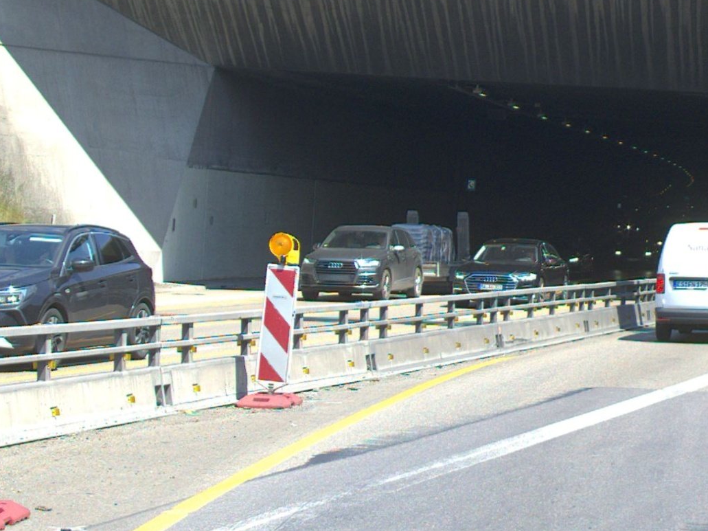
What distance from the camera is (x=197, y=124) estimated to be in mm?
61883

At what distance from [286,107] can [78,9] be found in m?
9.00

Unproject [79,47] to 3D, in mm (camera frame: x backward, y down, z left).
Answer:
(-60441, -5542, 7021)

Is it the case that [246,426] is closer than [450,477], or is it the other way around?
[450,477]

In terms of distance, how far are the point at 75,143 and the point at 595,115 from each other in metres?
24.3

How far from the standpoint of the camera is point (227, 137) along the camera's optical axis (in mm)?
62943

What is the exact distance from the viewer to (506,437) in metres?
17.7

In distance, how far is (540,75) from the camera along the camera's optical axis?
2423 inches

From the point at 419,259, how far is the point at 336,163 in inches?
771

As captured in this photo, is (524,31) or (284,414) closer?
(284,414)

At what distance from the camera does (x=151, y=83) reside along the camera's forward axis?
201ft

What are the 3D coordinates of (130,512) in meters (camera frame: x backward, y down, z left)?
(-12.71, 1.32, 1.21)

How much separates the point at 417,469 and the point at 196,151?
4674 centimetres

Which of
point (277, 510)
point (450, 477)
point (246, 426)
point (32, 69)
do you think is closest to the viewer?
point (277, 510)

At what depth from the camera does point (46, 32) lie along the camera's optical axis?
60.0 meters

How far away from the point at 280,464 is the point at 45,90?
44846 mm

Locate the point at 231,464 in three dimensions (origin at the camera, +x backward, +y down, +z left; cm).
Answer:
(-1544, 130, 80)

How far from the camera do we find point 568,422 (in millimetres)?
19119

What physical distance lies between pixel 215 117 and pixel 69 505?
49.5 metres

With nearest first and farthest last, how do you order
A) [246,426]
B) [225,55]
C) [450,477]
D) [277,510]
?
[277,510] → [450,477] → [246,426] → [225,55]

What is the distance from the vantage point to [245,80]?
64.1 metres

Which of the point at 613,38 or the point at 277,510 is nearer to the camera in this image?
the point at 277,510

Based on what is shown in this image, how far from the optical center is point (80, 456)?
51.8 ft
